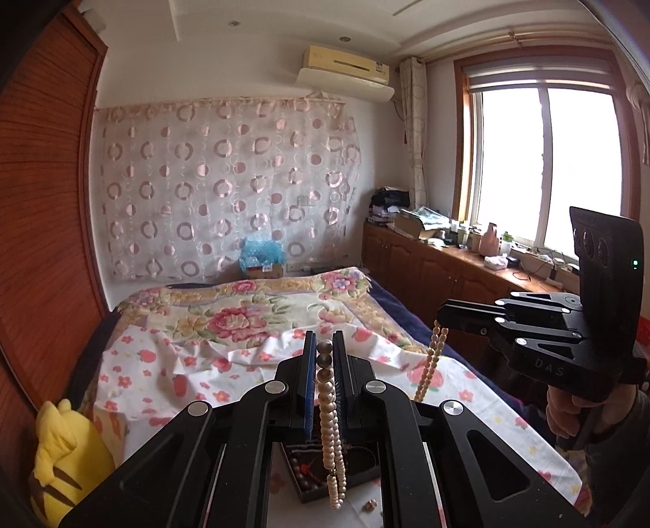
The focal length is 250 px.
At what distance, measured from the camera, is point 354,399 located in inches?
2.94

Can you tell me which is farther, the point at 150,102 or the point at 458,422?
the point at 150,102

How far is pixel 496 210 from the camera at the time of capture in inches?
62.64

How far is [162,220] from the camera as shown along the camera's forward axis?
1646 millimetres

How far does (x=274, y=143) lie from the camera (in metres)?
1.786

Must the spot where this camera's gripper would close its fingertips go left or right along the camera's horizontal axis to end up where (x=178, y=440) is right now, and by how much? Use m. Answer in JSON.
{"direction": "left", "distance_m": 0.042}

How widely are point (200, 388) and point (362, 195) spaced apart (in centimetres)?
207.7

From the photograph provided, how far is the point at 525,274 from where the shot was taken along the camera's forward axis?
1.177 m

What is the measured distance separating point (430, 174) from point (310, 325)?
1.743m

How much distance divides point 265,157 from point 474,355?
2092 millimetres

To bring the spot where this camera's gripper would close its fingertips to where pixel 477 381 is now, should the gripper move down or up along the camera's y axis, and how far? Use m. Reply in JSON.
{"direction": "down", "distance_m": 0.189}

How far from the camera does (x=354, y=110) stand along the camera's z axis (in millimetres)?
1908

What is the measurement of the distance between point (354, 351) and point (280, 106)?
1.902 metres

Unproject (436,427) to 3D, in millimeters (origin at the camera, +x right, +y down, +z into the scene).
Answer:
(35, 48, 63)

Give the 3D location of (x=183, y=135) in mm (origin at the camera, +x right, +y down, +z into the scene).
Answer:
(-1083, -1086, 1469)

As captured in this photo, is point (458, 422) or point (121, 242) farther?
point (121, 242)

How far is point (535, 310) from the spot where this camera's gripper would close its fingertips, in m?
0.165

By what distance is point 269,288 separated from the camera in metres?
1.379

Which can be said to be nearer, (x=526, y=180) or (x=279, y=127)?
(x=526, y=180)

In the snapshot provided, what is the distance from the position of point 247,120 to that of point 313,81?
2.109 feet

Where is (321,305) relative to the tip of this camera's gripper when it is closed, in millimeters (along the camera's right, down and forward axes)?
(-13, 114, 1145)

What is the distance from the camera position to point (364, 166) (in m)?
2.145

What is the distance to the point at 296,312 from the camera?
119.6cm

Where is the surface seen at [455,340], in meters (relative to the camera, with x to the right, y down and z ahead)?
(0.868, 0.423, 1.463)

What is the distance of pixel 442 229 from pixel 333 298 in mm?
1049

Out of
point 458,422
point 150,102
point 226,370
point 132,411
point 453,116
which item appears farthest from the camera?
point 453,116

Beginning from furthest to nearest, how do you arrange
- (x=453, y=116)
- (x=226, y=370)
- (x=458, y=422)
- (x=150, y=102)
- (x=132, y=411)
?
(x=453, y=116)
(x=150, y=102)
(x=226, y=370)
(x=132, y=411)
(x=458, y=422)
